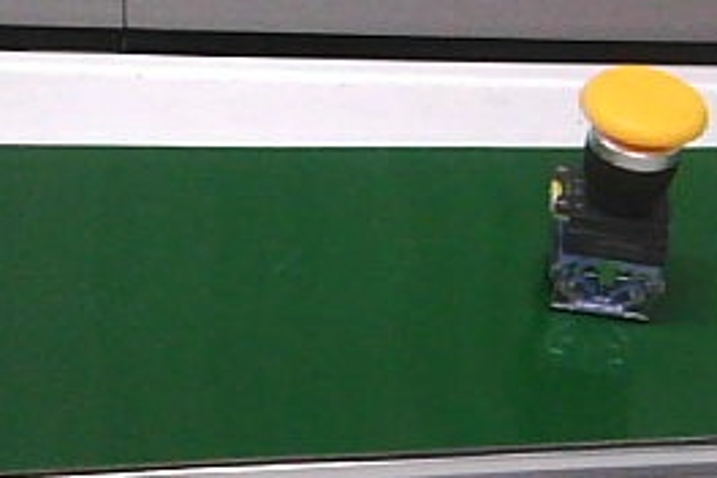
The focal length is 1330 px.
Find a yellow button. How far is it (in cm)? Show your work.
Location: (645, 109)
Endpoints: (585, 108), (707, 108)
Span in the image = 707 − 585 = 122 px
Actual span ≈ 3.8 cm
Distance from the camera = focal length × actual span ÷ span in the image = 1330 × 3.8 ÷ 122 = 41.4 cm
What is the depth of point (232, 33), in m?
0.656
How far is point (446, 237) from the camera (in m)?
0.452
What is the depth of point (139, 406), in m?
0.378
